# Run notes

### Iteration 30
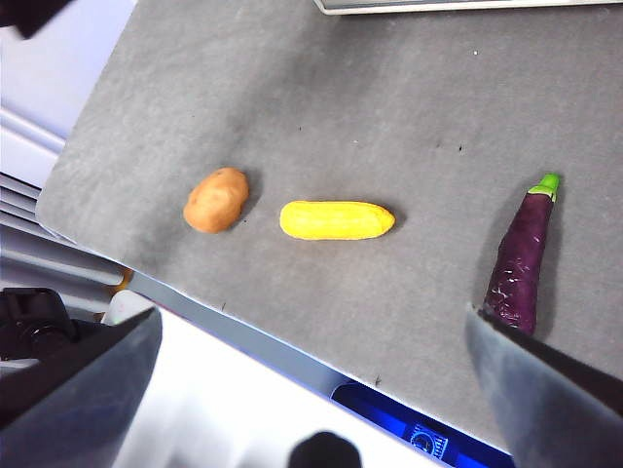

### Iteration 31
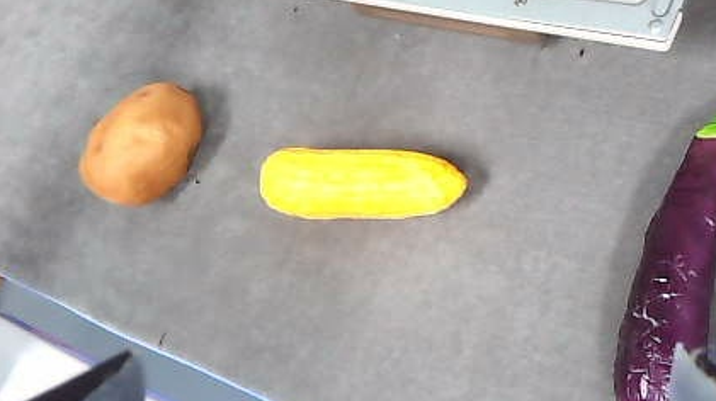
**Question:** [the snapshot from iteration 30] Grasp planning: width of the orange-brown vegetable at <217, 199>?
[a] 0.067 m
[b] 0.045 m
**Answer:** [a] 0.067 m

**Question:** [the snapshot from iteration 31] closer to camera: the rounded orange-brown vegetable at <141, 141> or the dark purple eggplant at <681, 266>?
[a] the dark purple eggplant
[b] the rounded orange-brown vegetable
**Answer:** [a] the dark purple eggplant

